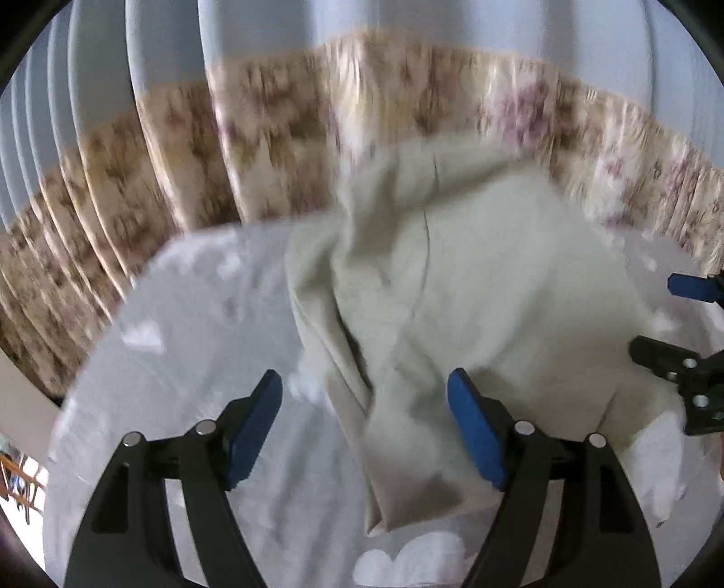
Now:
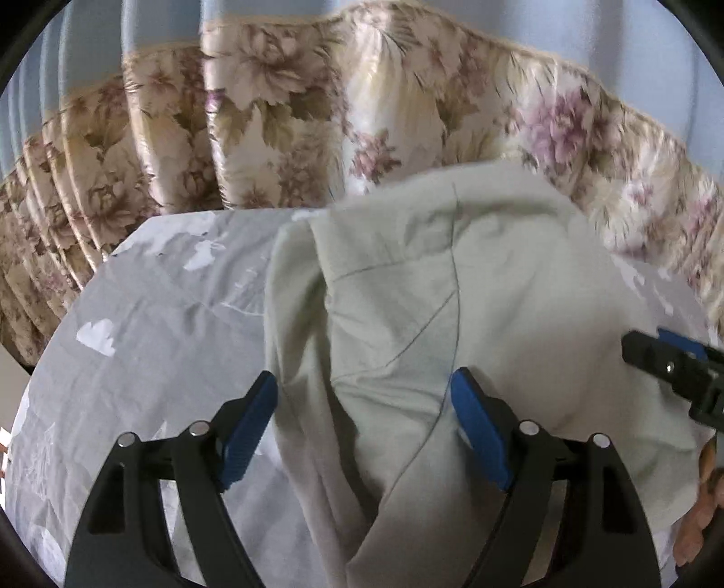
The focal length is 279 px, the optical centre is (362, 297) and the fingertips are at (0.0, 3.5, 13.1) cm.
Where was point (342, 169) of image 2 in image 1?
[341, 182]
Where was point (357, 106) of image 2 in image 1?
[347, 126]
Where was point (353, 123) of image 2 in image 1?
[345, 140]
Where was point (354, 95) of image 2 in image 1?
[343, 116]
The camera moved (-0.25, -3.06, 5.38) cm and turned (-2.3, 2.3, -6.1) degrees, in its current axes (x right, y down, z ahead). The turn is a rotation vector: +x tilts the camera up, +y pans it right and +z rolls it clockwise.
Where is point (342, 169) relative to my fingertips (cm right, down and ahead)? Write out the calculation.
Same point in image 1: (341, 182)
Lens distortion: small
With the camera's turn undone = (341, 182) rotated by (2.3, -2.3, 6.1) degrees = (342, 166)
Shift in y = 166 − 169 = -3 px, too small to triangulate
Estimated depth ≈ 31.5 cm
Right of the camera ≈ -2.4 cm
Down from the camera ≈ -15.6 cm
From the fingertips = (right, down, depth) − fingertips = (-2.4, -15.6, 31.5) − (0.0, 3.5, 13.1) = (-2.4, -19.1, 18.4) cm
Between the fingers? no
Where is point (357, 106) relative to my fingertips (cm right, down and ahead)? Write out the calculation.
Same point in image 1: (347, 126)
Lens distortion: too large to triangulate
Estimated depth ≈ 23.8 cm
Right of the camera ≈ -0.5 cm
Down from the camera ≈ -19.6 cm
From the fingertips = (right, down, depth) − fingertips = (-0.5, -19.6, 23.8) − (0.0, 3.5, 13.1) = (-0.5, -23.1, 10.7) cm
Between the fingers? no
